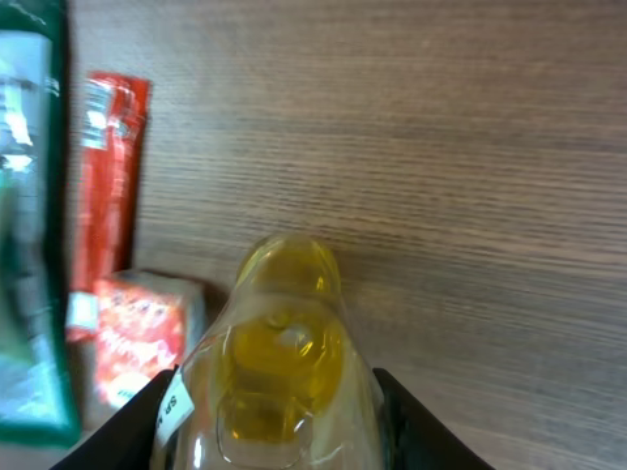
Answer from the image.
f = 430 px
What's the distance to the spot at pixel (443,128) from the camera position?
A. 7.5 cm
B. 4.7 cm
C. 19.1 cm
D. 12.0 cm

C.

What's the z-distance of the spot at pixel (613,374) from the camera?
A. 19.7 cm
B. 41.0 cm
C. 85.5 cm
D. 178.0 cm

A.

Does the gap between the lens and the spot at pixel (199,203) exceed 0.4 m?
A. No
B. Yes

A.

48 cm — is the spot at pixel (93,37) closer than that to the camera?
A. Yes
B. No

A.

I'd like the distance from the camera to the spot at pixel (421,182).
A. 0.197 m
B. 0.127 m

A.

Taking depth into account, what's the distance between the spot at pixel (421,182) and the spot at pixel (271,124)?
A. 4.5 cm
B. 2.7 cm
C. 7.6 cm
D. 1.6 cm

C.

